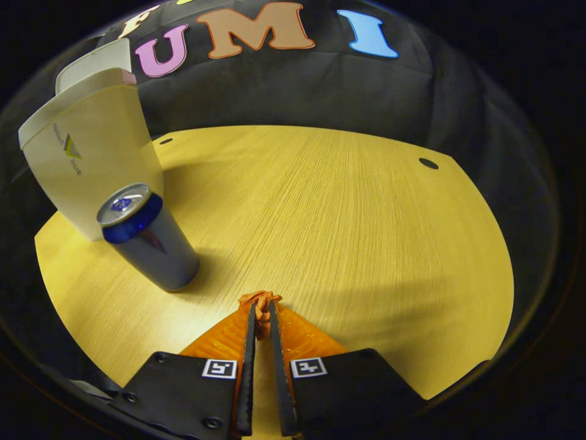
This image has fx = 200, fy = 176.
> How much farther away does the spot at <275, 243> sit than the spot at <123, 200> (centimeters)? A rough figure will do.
11
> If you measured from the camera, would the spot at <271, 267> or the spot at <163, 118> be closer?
spot at <271, 267>
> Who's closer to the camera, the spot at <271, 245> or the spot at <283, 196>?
spot at <271, 245>
